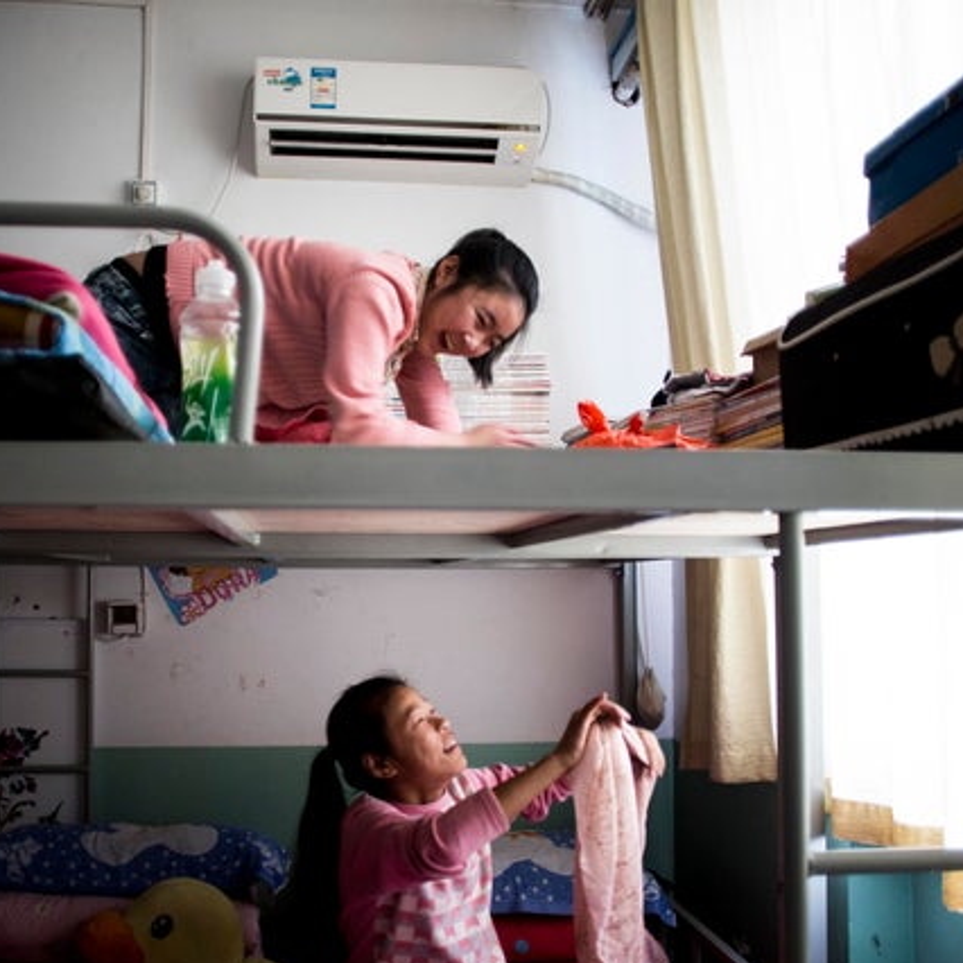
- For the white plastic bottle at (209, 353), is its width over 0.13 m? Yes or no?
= no
